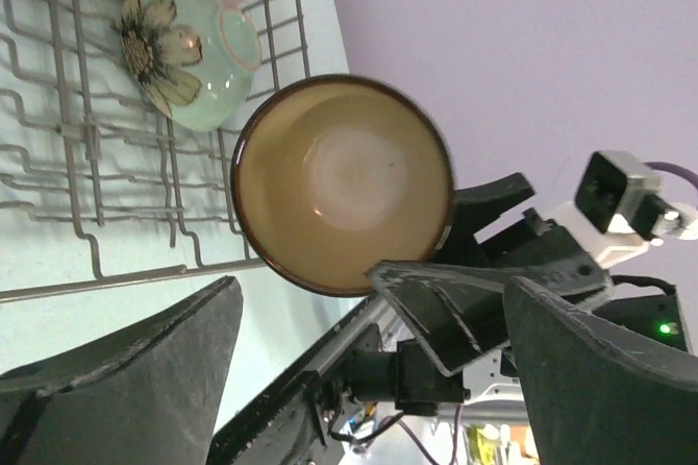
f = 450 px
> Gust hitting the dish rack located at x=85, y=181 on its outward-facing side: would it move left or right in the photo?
right
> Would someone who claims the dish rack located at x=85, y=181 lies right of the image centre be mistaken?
yes
